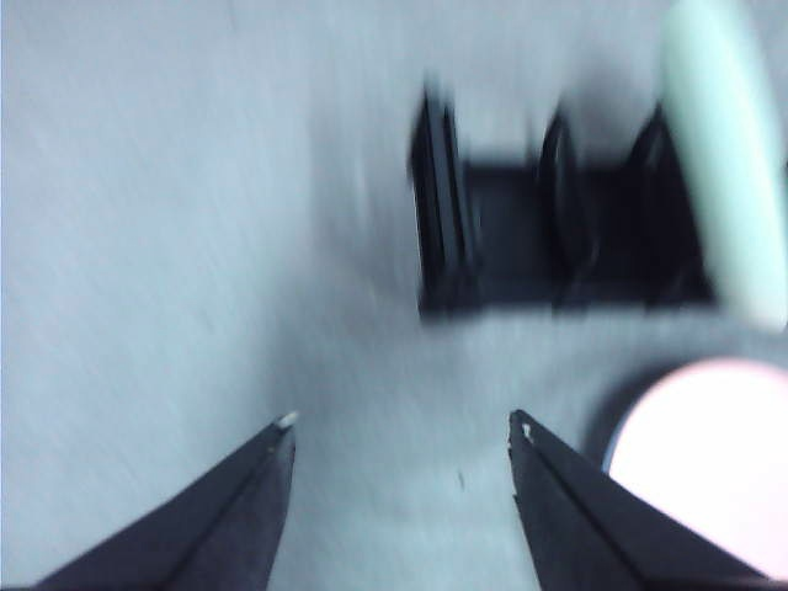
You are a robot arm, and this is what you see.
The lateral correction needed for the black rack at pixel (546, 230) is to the right.
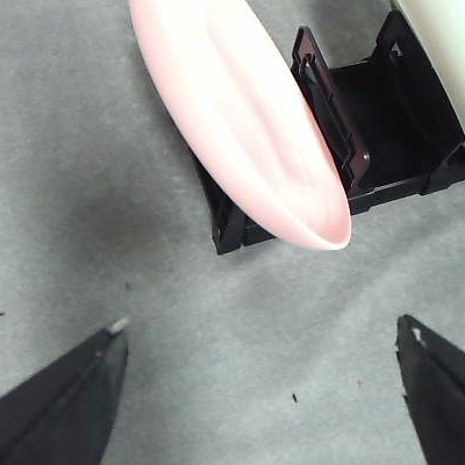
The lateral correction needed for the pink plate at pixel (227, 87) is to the left.
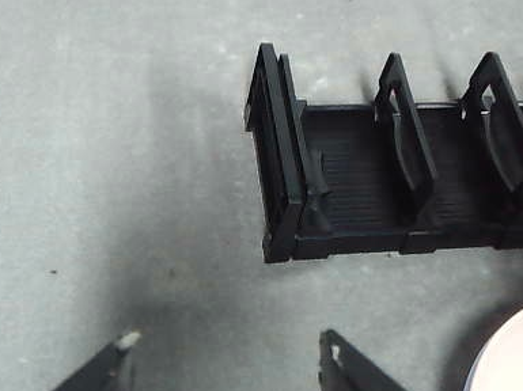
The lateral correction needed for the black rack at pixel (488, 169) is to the right.
